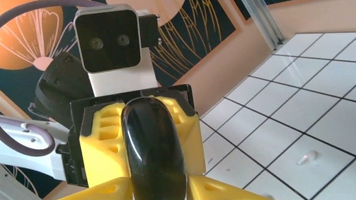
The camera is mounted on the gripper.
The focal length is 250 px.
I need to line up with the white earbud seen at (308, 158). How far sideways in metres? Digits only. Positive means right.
+0.259
